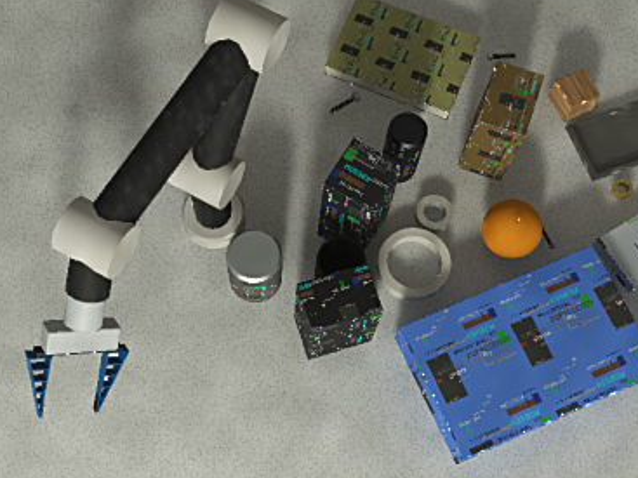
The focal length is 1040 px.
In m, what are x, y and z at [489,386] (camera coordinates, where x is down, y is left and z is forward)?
(0.191, -0.219, 1.368)

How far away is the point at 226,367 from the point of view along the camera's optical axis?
142.3 centimetres

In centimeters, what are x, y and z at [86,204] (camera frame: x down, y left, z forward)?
(-3.9, 26.1, 114.9)

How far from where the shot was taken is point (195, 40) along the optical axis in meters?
1.581

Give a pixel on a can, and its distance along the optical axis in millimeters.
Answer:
(254, 265), 1356 millimeters

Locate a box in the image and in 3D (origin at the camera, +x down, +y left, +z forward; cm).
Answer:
[338,312], at (8.9, -2.3, 127.9)

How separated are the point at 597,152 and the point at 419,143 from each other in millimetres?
306

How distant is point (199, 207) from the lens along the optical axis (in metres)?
1.379

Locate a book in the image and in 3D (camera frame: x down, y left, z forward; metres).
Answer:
(402, 56), at (-0.271, -0.123, 1.557)

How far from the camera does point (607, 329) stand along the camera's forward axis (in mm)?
1399

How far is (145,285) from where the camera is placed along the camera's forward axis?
4.774 feet

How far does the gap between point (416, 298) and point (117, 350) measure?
0.432m

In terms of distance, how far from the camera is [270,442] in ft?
4.572

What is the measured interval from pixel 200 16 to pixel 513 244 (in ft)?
1.934

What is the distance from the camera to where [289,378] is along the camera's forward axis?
4.666ft

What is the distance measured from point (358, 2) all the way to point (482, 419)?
650 mm

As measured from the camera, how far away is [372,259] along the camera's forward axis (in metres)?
1.481
